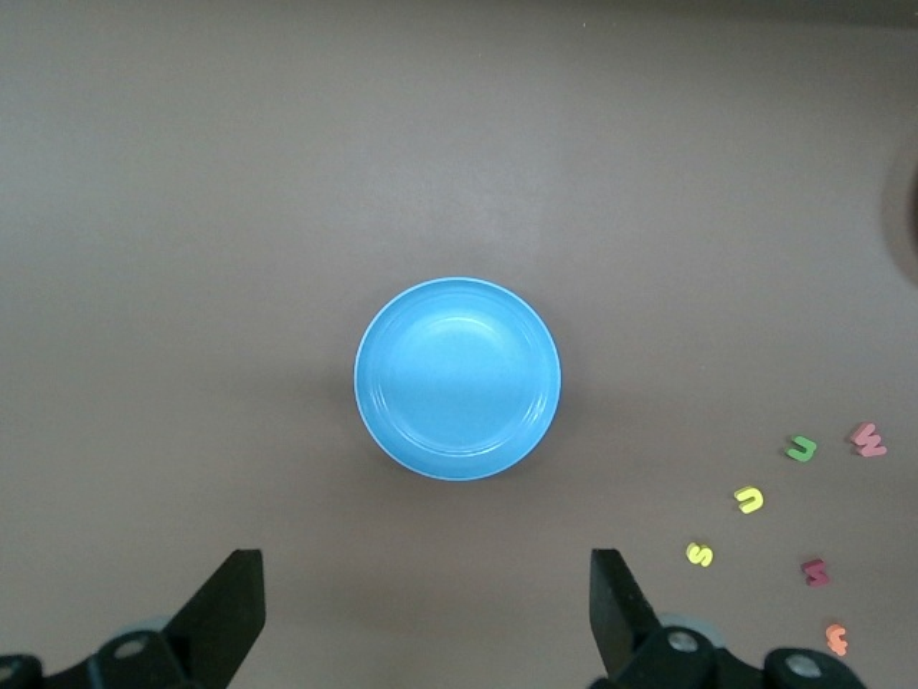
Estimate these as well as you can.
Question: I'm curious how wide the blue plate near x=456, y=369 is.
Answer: 7.7 inches.

